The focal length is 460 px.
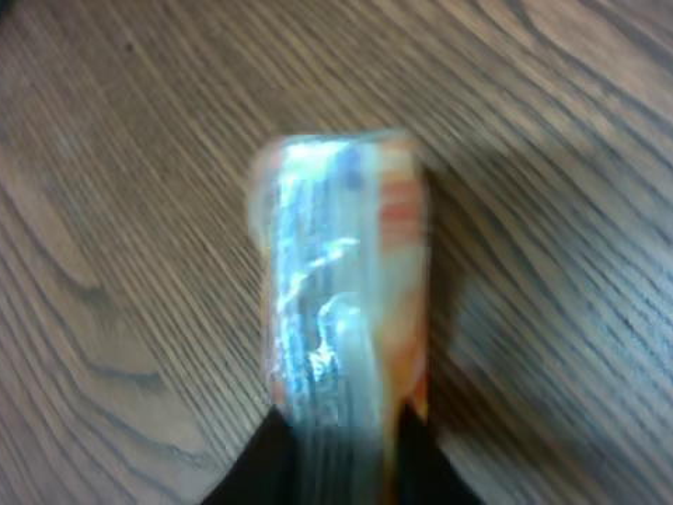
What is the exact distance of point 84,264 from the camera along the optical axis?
0.17m

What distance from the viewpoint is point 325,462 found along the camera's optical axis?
68 millimetres

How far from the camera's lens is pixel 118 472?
15.4 centimetres

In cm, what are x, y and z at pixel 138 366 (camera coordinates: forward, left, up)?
(15.4, 6.6, -3.8)

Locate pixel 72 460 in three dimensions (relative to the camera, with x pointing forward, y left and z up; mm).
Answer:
(163, 93, -73)

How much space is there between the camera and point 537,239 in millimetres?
109

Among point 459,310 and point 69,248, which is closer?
point 459,310

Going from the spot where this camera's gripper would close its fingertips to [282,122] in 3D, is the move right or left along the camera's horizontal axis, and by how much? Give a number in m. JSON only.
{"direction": "left", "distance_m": 0.020}

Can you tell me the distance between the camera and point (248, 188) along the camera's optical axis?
0.465 feet

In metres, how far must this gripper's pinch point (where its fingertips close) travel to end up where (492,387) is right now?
0.04

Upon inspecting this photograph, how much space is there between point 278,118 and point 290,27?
0.094ft

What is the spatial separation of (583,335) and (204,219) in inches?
4.46

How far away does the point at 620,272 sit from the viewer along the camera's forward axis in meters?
0.10

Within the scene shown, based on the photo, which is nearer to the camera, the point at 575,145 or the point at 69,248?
the point at 575,145

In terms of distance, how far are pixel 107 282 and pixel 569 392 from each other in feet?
0.48

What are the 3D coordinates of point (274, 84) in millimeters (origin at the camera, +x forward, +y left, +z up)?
(141, 19, 52)

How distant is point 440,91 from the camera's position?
121mm

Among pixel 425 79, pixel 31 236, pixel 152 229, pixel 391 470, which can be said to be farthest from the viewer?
pixel 31 236

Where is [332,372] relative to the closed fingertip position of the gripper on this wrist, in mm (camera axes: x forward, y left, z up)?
(-16, 5, 14)

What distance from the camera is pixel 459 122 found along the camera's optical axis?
118mm

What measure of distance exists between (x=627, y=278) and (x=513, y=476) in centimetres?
5.4

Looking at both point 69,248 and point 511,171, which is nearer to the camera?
point 511,171

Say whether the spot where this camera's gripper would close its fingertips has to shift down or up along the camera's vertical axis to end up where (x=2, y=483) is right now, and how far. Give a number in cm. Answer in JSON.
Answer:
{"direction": "down", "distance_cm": 5.2}

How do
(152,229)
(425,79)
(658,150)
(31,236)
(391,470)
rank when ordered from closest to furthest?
(391,470) → (658,150) → (425,79) → (152,229) → (31,236)

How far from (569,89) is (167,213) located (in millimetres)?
125

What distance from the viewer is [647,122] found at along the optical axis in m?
0.10

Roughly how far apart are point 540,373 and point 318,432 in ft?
0.20
